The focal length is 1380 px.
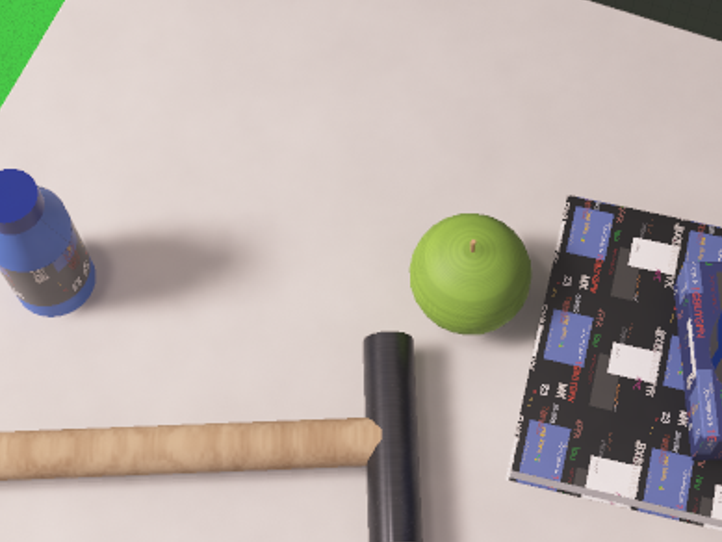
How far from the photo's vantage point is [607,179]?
78.1 cm

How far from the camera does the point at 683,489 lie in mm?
686

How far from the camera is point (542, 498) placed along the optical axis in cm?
70.7

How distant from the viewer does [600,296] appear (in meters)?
0.730

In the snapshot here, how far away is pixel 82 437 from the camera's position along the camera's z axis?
2.308ft

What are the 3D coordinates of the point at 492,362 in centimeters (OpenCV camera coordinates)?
(7.1, 4.9, 73.8)

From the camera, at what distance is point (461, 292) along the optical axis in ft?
2.290

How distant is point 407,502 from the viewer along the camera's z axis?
0.683 metres

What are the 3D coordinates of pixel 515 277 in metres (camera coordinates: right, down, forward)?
(0.079, 0.003, 0.704)

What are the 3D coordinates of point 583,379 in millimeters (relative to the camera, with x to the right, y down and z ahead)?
(115, 56, 712)

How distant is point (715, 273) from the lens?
27.46 inches

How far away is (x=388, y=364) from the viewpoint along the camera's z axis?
71.1cm
